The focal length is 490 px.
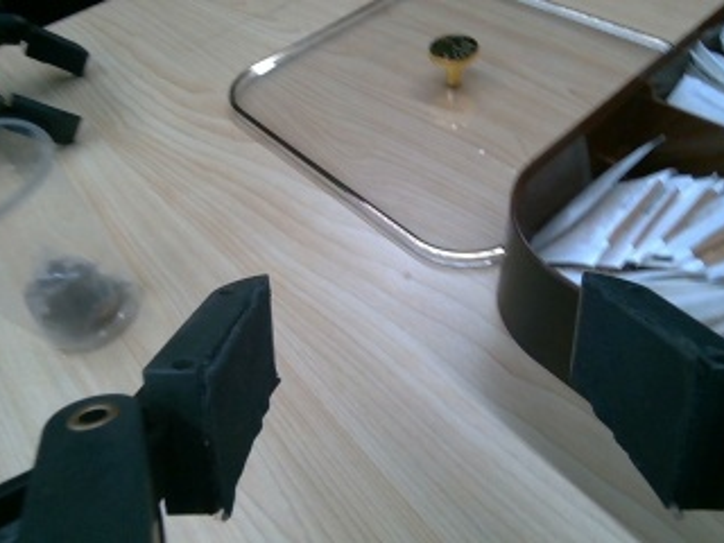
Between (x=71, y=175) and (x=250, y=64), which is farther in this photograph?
(x=250, y=64)

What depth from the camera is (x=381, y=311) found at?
0.237 meters

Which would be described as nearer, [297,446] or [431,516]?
[431,516]

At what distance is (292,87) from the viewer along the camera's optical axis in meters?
0.360

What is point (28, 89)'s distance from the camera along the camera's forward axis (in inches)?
15.82

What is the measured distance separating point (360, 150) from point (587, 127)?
140 mm

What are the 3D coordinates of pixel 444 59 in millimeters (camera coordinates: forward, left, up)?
(314, -53, 136)

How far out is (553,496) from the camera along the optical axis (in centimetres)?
17.9

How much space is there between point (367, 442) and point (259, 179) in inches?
6.92

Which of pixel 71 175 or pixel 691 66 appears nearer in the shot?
pixel 691 66

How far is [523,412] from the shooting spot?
0.199 m

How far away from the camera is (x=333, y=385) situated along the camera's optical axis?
0.217m

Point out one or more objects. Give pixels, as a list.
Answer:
- clear glass lid (401, 125)

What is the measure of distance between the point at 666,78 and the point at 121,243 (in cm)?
30.4

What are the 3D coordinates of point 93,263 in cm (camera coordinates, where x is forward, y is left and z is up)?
(22.5, 12.0, 0.4)

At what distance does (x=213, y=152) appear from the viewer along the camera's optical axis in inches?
12.84

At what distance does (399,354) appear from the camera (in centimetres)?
22.3

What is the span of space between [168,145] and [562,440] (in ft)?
0.976
